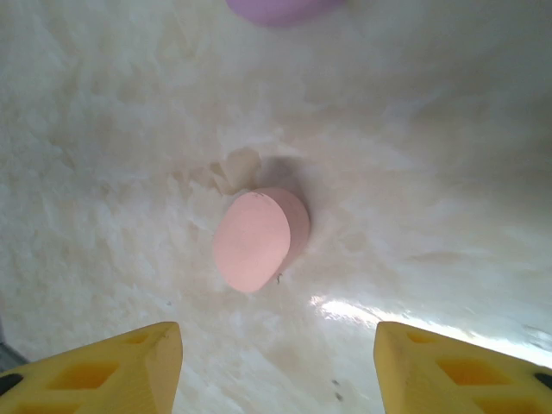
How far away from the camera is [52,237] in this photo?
36.5 cm

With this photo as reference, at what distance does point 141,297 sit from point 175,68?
18.4 centimetres

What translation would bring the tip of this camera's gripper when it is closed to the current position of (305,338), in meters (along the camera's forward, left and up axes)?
(0.099, -0.016, -0.037)

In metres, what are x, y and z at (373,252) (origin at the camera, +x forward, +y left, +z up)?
(0.160, -0.046, -0.020)

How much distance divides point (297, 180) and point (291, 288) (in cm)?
6.2

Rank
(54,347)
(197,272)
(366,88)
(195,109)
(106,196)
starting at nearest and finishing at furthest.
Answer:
1. (366,88)
2. (195,109)
3. (197,272)
4. (106,196)
5. (54,347)

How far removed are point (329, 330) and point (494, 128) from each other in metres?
0.12

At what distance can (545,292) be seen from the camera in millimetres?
125

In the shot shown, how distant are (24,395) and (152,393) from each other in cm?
2.4

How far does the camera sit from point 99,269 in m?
0.32

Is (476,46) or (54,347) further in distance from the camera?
(54,347)

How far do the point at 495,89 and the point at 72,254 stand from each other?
0.37 m

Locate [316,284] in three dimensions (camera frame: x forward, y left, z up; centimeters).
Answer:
(18.2, -2.1, -3.9)

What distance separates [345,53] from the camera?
5.93 inches

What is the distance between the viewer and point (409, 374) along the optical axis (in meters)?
0.07

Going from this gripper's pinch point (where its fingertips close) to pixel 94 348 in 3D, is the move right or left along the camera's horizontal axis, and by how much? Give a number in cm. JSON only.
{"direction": "left", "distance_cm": 4.1}

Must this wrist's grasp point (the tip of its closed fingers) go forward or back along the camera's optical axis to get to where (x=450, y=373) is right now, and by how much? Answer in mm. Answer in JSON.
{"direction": "back", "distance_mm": 22}

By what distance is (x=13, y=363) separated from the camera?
53.5cm

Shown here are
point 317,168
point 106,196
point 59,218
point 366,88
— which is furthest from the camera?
point 59,218

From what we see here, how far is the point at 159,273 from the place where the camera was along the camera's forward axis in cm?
26.1

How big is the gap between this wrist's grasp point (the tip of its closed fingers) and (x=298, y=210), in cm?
8.4

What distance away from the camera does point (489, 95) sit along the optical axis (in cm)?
12.3

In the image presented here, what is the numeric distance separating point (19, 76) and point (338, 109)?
351 mm

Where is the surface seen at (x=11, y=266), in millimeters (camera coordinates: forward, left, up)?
(457, 361, -77)

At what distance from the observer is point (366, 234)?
0.16 m

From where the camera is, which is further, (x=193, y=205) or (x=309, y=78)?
(x=193, y=205)

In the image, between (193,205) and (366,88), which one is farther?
(193,205)
